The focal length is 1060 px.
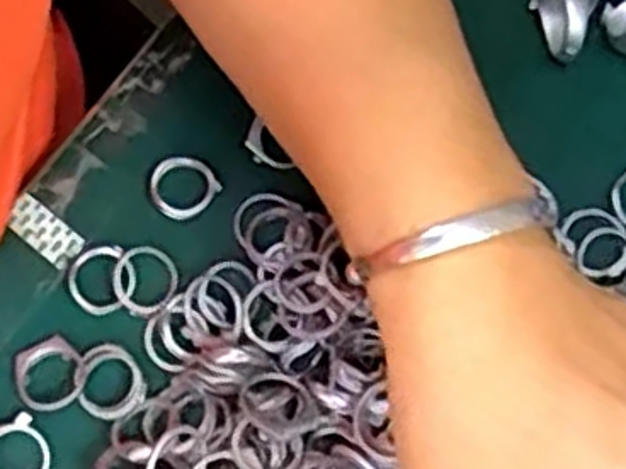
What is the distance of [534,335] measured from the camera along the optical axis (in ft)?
0.822

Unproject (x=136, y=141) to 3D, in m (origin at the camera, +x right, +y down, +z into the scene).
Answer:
(-0.060, -0.032, 0.359)

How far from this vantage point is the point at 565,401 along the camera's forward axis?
24.4cm

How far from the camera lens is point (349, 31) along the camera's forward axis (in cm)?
26.6

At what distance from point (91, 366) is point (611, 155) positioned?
0.609 feet

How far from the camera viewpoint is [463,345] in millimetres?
249

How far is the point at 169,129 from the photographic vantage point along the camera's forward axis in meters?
0.361

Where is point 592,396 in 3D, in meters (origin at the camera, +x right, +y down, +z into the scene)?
(0.060, 0.035, 0.245)

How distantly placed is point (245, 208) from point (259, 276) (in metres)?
0.024

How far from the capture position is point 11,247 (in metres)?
0.343

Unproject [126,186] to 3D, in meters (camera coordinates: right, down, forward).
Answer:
(-0.063, -0.016, 0.353)

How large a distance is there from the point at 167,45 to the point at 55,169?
0.059 metres

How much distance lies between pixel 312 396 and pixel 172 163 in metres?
0.089

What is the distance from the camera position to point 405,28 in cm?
27.0

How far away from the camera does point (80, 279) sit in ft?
1.116

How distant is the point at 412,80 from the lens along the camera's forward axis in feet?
0.872

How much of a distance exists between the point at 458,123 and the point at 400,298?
0.046 metres
